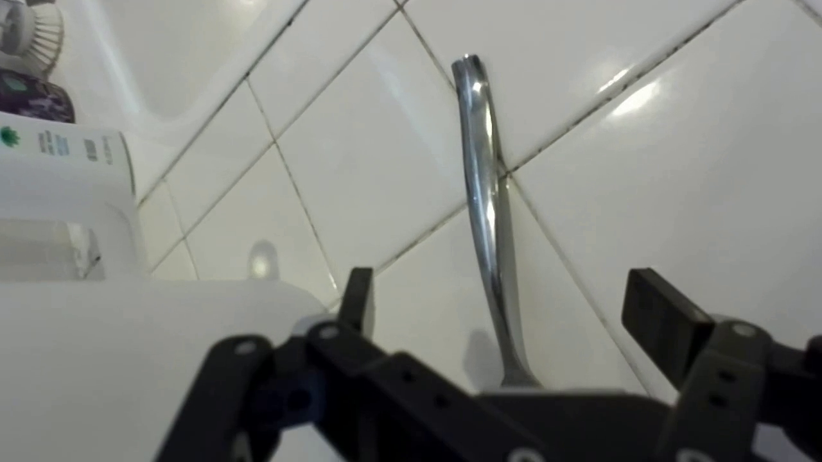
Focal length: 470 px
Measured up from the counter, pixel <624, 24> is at 0.0 cm.
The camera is 19.4 cm above the counter.
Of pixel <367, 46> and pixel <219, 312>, pixel <367, 46> is lower.
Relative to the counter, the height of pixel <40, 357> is 12.7 cm.
